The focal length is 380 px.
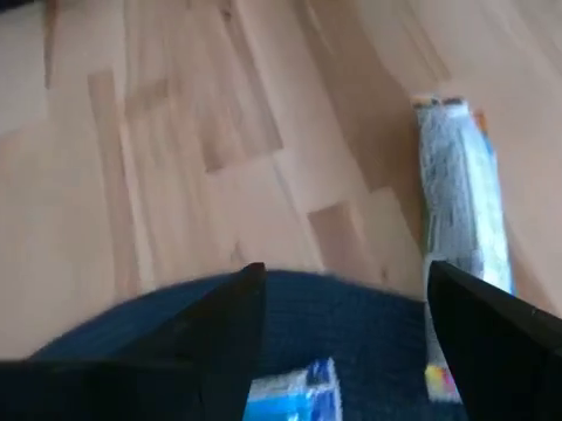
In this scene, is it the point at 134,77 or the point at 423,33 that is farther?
the point at 134,77

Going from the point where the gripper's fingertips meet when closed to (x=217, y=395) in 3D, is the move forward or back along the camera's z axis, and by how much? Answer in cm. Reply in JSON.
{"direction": "back", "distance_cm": 4.0}

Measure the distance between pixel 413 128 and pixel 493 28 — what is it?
0.08m

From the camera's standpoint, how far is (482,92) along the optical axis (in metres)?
0.19

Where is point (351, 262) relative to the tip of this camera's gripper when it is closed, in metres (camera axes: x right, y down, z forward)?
(0.014, 0.005, 0.066)

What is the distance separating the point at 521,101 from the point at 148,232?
0.20 m

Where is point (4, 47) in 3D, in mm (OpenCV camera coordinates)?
(-188, -111, 273)

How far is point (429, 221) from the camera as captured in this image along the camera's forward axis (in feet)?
0.53

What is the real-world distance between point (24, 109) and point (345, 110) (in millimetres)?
200

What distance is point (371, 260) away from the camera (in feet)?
0.57

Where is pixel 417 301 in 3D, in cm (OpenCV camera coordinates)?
(5.9, 3.9, 16.1)

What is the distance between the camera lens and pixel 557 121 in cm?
17.9

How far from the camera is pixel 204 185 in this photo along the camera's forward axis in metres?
0.20

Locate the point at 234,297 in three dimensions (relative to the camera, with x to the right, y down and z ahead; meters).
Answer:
(-0.010, 0.019, 0.082)

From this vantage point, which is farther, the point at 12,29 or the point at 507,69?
the point at 12,29

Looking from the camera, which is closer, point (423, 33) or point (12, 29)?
point (423, 33)

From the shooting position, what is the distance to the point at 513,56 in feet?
0.64

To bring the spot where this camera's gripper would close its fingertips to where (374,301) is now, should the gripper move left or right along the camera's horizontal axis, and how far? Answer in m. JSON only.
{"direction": "right", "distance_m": 0.022}

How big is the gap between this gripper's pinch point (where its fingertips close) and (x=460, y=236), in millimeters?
65

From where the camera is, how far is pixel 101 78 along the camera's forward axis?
0.25m

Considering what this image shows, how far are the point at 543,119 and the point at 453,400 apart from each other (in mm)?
141

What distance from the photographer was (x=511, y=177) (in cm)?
17.3

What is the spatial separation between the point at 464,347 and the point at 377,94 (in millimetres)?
154

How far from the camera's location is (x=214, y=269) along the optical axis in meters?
0.19

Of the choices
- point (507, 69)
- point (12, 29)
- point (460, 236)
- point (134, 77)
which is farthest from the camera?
point (12, 29)

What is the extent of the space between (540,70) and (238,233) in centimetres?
17.9

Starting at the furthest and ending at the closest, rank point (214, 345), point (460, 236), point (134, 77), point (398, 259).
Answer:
point (134, 77) → point (398, 259) → point (460, 236) → point (214, 345)
